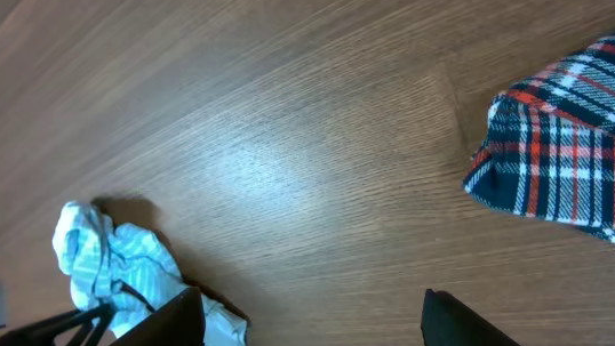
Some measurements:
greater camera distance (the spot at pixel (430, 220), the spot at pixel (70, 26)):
the spot at pixel (70, 26)
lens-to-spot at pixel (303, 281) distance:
31 cm
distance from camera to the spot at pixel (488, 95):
23 cm
